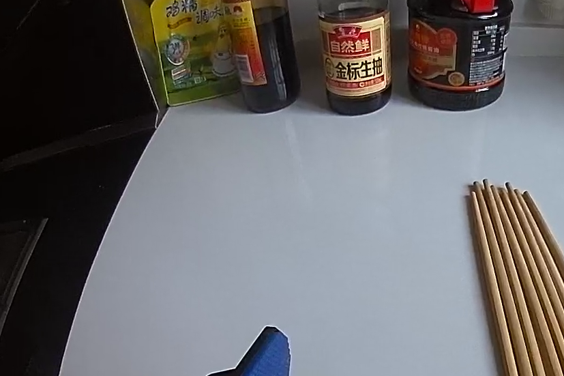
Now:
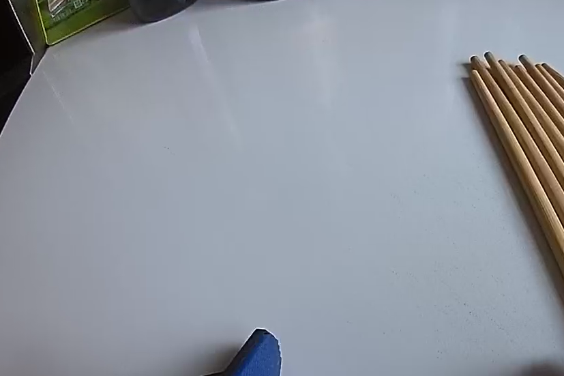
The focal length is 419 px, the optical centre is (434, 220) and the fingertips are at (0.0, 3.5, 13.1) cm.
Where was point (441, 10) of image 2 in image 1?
[467, 138]
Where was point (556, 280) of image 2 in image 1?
[497, 358]
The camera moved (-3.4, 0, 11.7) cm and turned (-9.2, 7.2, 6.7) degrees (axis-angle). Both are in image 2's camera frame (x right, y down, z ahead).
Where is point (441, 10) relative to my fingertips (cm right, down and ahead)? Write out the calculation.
In image 1: (467, 138)
Lens distortion: too large to triangulate
Estimated depth ≈ 23.7 cm
Right of the camera ≈ 0.5 cm
Down from the camera ≈ -13.0 cm
Offset = (right, down, depth) - fingertips = (0.5, -13.0, 23.7) - (0.0, 3.5, 13.1) = (0.5, -16.5, 10.6) cm
Would closing now pinch that exact spot? no
